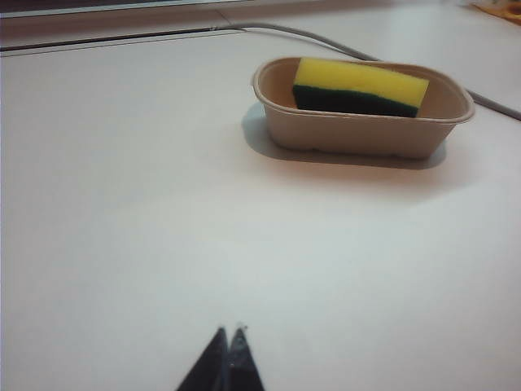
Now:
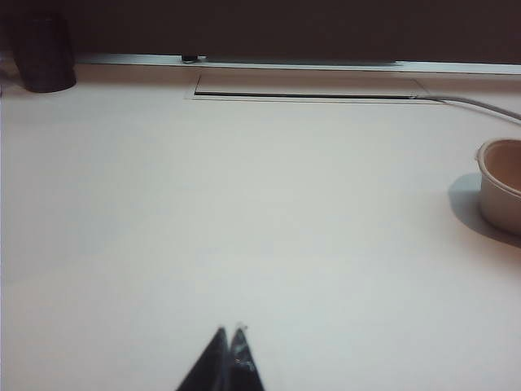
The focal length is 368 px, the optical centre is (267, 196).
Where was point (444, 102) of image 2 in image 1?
[244, 30]
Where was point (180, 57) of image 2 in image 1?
out of view
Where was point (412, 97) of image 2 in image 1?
[213, 28]
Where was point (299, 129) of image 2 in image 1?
[85, 81]
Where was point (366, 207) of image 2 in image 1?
[159, 154]
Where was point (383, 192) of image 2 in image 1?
[178, 135]
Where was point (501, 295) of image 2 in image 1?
[285, 211]
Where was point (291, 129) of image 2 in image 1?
[74, 83]
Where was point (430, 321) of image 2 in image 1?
[216, 256]
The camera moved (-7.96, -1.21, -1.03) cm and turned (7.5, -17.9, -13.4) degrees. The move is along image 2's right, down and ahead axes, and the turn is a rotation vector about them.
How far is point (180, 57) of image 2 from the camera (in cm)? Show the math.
Match in image 1: out of view, so can't triangulate
Estimated depth ~ 68.1 cm
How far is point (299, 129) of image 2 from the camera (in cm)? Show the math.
Match in image 1: (85, 81)
Lens distortion: small
Corrected for the turn = (85, 81) rotated by (-7.5, 17.9, 13.4) degrees = (237, 118)
Parallax in x = 237 - 299 = -62 px
Pixels from centre = 237 - 267 = -30 px
Depth = (focal length * move right - pixels from centre * move ahead) / parallax = (368 * (-7.96) - (-30) * (-1.03)) / (-62) = (-2929.28 - 30.9) / (-62) = -2960.18 / (-62) = 47.7 cm
